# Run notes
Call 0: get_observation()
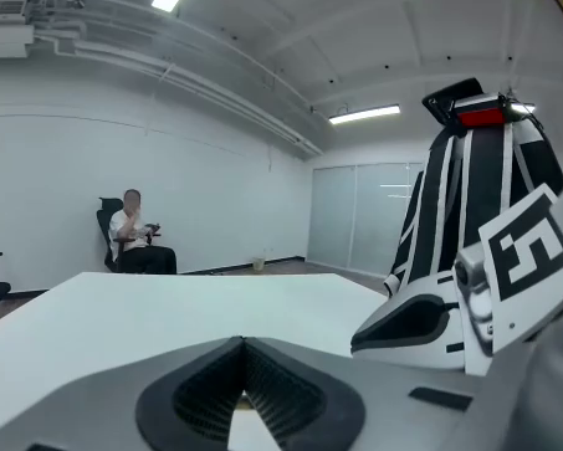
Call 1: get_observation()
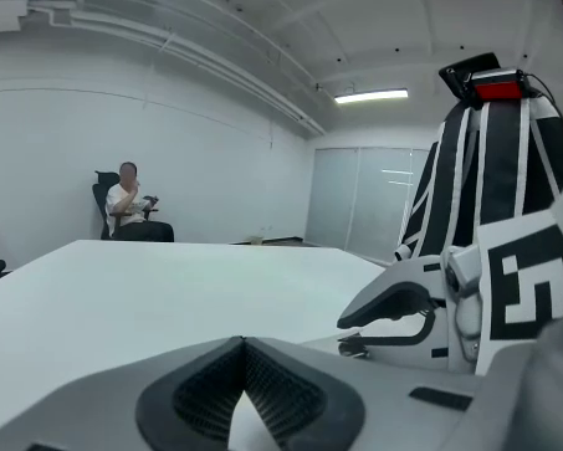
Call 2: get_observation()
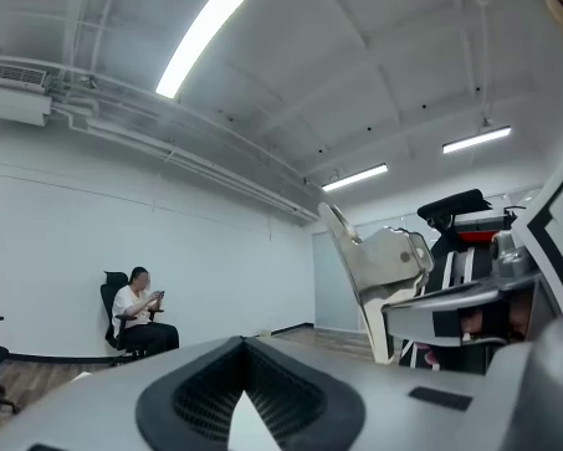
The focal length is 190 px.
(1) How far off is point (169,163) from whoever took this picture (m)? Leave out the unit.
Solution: 2.5
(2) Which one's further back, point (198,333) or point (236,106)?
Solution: point (236,106)
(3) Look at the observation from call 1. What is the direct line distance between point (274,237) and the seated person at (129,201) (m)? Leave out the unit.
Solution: 3.0
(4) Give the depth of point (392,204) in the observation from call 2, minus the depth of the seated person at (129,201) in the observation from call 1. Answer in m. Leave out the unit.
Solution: 2.5
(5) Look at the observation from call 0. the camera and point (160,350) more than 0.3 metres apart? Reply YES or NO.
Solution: NO
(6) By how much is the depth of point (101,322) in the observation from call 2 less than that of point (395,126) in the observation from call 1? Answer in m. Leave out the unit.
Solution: 2.2
